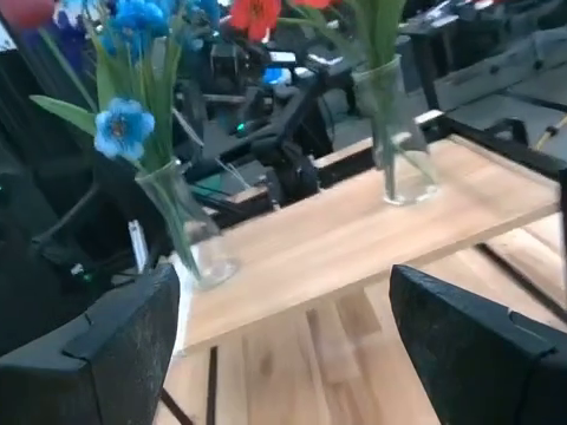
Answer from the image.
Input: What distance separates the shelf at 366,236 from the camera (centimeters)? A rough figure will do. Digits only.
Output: 40
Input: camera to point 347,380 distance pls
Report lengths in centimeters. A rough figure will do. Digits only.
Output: 43
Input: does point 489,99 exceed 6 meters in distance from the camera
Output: No.
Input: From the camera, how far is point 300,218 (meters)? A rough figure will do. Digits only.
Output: 0.50
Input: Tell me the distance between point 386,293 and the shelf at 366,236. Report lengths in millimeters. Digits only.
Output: 167
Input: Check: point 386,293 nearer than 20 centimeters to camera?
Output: No.
